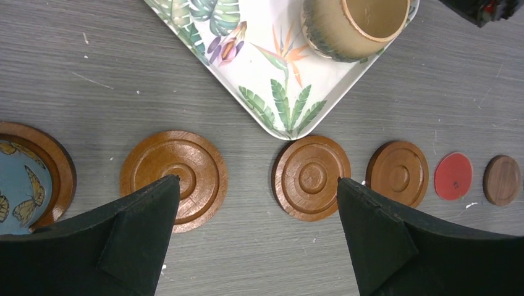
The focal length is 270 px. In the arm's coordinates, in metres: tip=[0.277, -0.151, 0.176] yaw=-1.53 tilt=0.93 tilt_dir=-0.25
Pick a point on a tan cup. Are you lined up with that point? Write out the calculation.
Tan cup: pixel (350, 27)
Spot straight below the gripper: (210, 166)
Offset right in the picture ≈ 0.114 m
Offset up in the picture ≈ 0.132 m
Picture right, in the arm's axes = (cos(yaw), sin(yaw)) = (cos(-1.53), sin(-1.53)) = (0.041, -0.999)
Picture up, in the arm's axes = (-sin(yaw), cos(yaw)) = (0.999, 0.041)
Move = offset right · picture right + offset up · picture up = 0.114 · (0.041, -0.999) + 0.132 · (0.999, 0.041) = (0.137, -0.108) m
Target = tip + move = (0.277, -0.151) + (0.137, -0.108) = (0.414, -0.259) m
Distance to move = √(0.137² + (-0.108)²) = 0.174 m
Lined up (within 0.02 m)? 0.174 ≥ 0.02, so no
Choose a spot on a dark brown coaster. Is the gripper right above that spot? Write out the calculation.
Dark brown coaster: pixel (175, 152)
Spot straight below the gripper: (210, 166)
Offset right in the picture ≈ -0.036 m
Offset up in the picture ≈ 0.015 m
Picture right, in the arm's axes = (cos(yaw), sin(yaw)) = (cos(-1.53), sin(-1.53)) = (0.041, -0.999)
Picture up, in the arm's axes = (-sin(yaw), cos(yaw)) = (0.999, 0.041)
Move = offset right · picture right + offset up · picture up = -0.036 · (0.041, -0.999) + 0.015 · (0.999, 0.041) = (0.014, 0.037) m
Target = tip + move = (0.277, -0.151) + (0.014, 0.037) = (0.291, -0.114) m
Distance to move = √(0.014² + 0.037²) = 0.040 m
Lined up (within 0.02 m)? 0.040 ≥ 0.02, so no
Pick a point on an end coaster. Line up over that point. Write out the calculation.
End coaster: pixel (397, 172)
Spot straight below the gripper: (210, 166)
Offset right in the picture ≈ 0.271 m
Offset up in the picture ≈ -0.016 m
Picture right, in the arm's axes = (cos(yaw), sin(yaw)) = (cos(-1.53), sin(-1.53)) = (0.041, -0.999)
Picture up, in the arm's axes = (-sin(yaw), cos(yaw)) = (0.999, 0.041)
Move = offset right · picture right + offset up · picture up = 0.271 · (0.041, -0.999) + (-0.016) · (0.999, 0.041) = (-0.005, -0.271) m
Target = tip + move = (0.277, -0.151) + (-0.005, -0.271) = (0.272, -0.422) m
Distance to move = √((-0.005)² + (-0.271)²) = 0.271 m
Lined up before moving (within 0.02 m)? 0.271 ≥ 0.02, so no
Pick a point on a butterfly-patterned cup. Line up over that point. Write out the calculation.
Butterfly-patterned cup: pixel (26, 183)
Spot straight below the gripper: (210, 166)
Offset right in the picture ≈ -0.145 m
Offset up in the picture ≈ -0.006 m
Picture right, in the arm's axes = (cos(yaw), sin(yaw)) = (cos(-1.53), sin(-1.53)) = (0.041, -0.999)
Picture up, in the arm's axes = (-sin(yaw), cos(yaw)) = (0.999, 0.041)
Move = offset right · picture right + offset up · picture up = -0.145 · (0.041, -0.999) + (-0.006) · (0.999, 0.041) = (-0.012, 0.145) m
Target = tip + move = (0.277, -0.151) + (-0.012, 0.145) = (0.265, -0.006) m
Distance to move = √((-0.012)² + 0.145²) = 0.145 m
Lined up before moving (within 0.02 m)? 0.145 ≥ 0.02, so no
